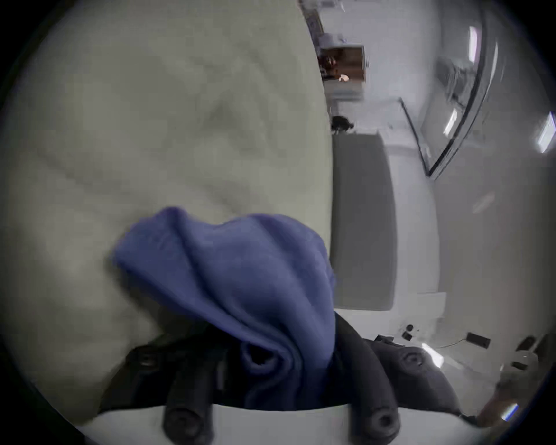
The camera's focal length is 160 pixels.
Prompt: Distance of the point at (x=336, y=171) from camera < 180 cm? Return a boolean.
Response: true

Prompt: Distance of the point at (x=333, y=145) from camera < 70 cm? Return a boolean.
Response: false

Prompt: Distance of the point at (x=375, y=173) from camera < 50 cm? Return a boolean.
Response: false

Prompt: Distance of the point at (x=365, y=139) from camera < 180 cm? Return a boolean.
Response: true

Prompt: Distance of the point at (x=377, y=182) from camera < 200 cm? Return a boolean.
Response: true

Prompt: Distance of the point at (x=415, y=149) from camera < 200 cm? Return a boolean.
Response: false

